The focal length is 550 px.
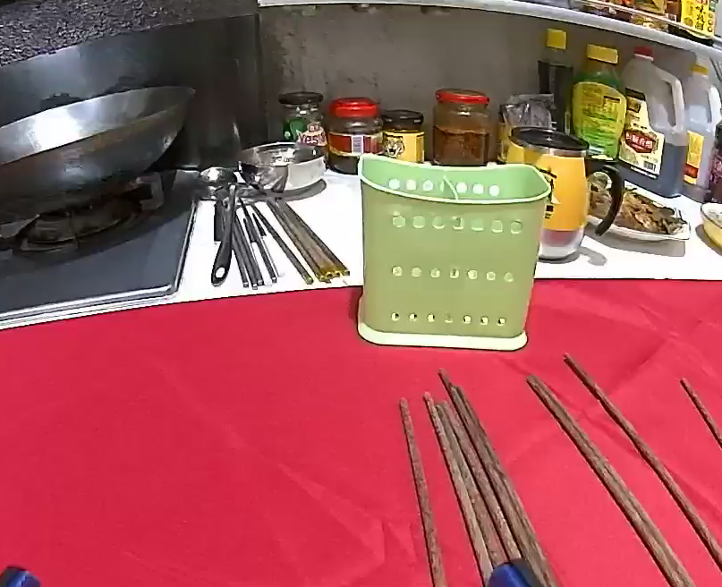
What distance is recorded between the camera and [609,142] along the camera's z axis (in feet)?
2.870

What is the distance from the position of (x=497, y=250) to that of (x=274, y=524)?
24.8 cm

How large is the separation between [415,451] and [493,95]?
0.724 metres

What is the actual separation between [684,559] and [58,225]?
27.93 inches

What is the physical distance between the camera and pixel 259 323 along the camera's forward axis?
46.3 cm

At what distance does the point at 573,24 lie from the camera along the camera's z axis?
804 mm

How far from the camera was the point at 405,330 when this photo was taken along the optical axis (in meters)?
0.439

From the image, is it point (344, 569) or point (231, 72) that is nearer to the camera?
point (344, 569)

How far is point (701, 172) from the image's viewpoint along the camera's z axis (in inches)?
33.65

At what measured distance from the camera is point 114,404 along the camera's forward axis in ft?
1.211

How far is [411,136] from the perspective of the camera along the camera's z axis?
2.754ft

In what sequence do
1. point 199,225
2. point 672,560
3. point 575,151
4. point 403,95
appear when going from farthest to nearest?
point 403,95 → point 199,225 → point 575,151 → point 672,560

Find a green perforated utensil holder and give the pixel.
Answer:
(451, 255)

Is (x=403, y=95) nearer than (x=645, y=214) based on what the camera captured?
No

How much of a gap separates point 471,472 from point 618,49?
84.9cm

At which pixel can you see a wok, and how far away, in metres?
[67, 148], 0.488 metres

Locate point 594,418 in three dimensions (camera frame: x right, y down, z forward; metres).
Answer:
(0.174, 0.082, 0.374)

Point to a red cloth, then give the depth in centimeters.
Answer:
(174, 497), 29.8 centimeters

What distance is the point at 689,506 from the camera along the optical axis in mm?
297

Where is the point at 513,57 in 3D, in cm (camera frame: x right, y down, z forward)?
(26.6, -40.5, 85.1)

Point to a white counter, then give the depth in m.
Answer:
(666, 265), 0.624 m
